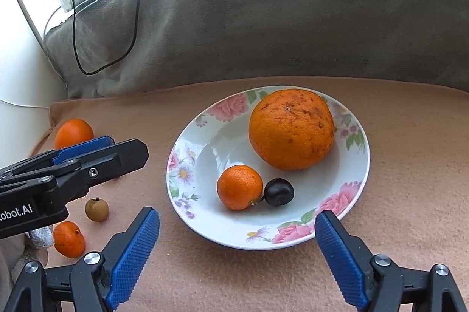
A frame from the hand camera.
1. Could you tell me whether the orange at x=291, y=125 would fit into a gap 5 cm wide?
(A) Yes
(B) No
(B) No
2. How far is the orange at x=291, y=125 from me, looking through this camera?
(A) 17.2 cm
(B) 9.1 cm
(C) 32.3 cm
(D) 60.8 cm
(A) 17.2 cm
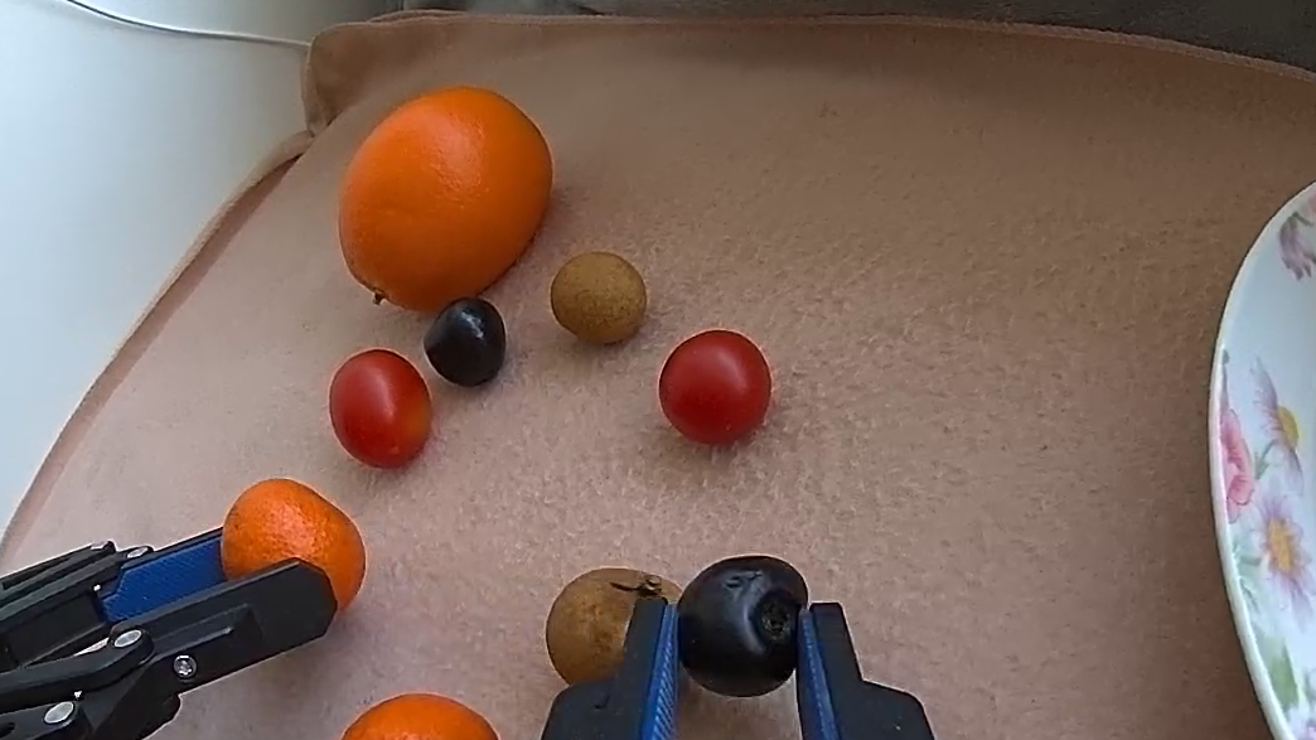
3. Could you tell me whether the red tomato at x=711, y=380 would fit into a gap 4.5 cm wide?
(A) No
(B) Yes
(B) Yes
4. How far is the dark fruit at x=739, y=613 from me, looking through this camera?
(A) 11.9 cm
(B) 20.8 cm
(A) 11.9 cm
